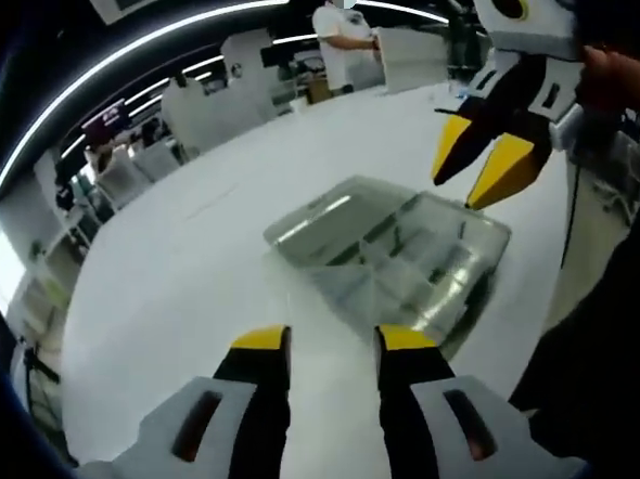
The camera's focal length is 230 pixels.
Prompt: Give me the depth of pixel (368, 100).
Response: Its depth is about 92.8 cm.

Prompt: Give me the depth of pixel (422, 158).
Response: Its depth is about 38.9 cm.

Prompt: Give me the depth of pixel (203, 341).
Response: Its depth is about 22.3 cm.

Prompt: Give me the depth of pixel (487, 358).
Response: Its depth is about 13.7 cm.

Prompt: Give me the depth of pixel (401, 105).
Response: Its depth is about 73.3 cm.

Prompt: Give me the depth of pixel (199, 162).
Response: Its depth is about 83.3 cm.

